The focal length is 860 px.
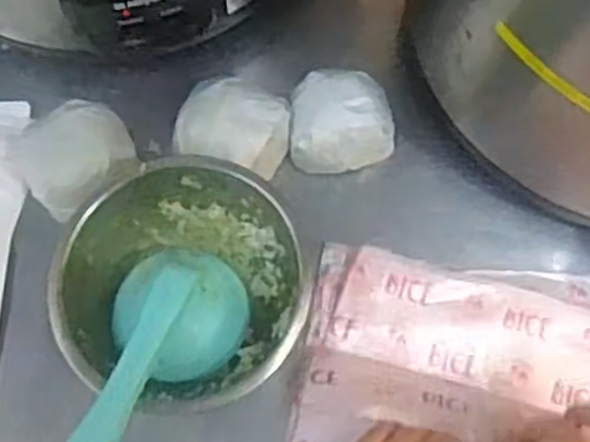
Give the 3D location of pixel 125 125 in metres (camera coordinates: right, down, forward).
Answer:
(-0.134, -0.077, 0.687)

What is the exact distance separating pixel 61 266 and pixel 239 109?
17.3 cm

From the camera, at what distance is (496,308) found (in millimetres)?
644

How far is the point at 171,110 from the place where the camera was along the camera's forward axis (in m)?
0.680

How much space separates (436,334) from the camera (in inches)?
25.47

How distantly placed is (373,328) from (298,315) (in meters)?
0.084

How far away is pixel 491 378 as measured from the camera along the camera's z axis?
644 millimetres

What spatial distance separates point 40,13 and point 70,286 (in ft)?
0.691

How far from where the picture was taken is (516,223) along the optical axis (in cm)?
68.1

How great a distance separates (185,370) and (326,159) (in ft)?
0.608

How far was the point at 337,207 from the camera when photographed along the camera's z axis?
2.246 feet

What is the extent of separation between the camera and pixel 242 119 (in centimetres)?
65.0

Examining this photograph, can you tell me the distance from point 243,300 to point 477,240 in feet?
0.648

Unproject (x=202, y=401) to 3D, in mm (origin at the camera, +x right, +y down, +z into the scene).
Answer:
(-60, 118, 586)

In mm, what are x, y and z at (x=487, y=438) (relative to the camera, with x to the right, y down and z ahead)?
(124, 139, 559)

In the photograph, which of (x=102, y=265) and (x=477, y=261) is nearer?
(x=102, y=265)

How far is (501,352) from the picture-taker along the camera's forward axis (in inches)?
25.36

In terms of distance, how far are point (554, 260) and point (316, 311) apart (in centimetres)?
19.3

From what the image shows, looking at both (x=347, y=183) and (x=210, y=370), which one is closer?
(x=210, y=370)

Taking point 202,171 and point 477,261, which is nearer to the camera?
point 202,171

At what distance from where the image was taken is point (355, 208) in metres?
0.687
